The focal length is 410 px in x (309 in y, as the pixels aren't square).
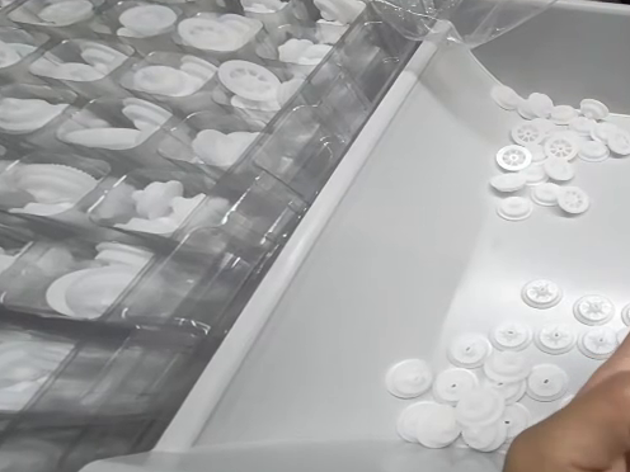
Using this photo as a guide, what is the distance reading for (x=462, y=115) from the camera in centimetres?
30.9

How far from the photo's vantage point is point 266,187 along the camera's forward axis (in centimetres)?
25.8

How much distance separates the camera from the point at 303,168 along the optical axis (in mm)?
265

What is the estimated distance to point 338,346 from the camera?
23.4cm

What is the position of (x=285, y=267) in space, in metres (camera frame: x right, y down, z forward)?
(-0.012, 0.021, 0.234)

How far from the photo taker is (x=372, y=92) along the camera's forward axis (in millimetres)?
286

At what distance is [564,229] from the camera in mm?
260

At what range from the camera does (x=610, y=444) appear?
6.7 centimetres

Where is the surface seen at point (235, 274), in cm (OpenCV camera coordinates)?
(-3.6, 2.7, 26.6)

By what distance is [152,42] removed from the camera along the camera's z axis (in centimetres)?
32.7

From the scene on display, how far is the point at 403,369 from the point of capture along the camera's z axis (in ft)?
0.783
